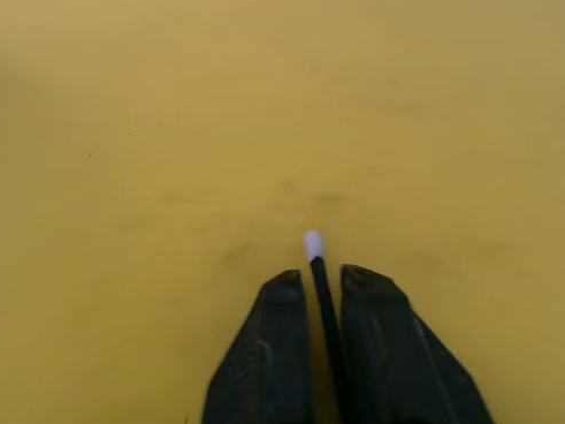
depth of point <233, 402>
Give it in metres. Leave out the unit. 0.064
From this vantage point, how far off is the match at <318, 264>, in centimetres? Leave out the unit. 10.9
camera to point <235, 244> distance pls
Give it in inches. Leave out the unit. 4.4
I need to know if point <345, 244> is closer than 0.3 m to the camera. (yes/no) yes
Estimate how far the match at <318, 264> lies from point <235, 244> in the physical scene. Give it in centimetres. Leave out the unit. 2.1
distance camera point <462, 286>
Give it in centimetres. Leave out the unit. 10.7
